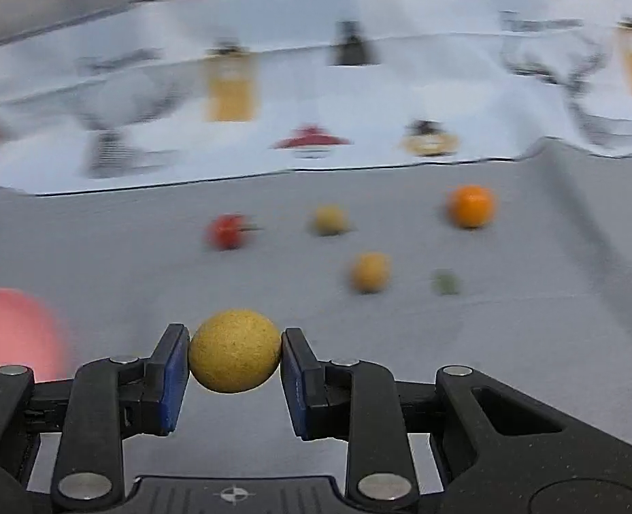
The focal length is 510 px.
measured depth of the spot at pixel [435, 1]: 62.8 centimetres
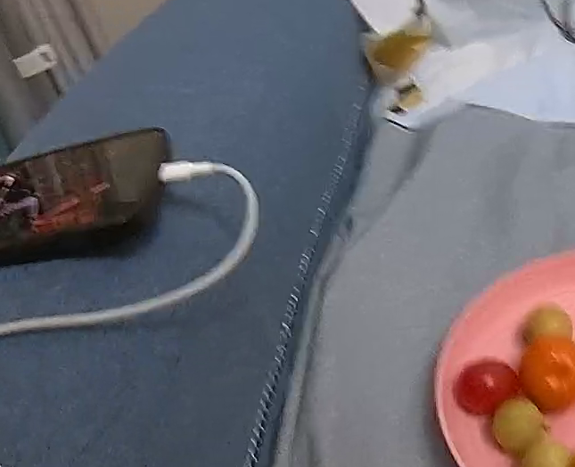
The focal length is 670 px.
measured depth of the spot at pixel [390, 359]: 36.7 centimetres
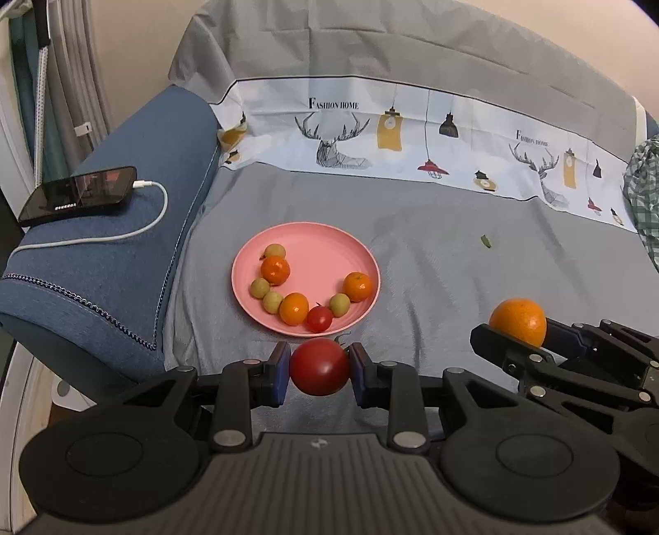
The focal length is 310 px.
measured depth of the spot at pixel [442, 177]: 65.0 centimetres
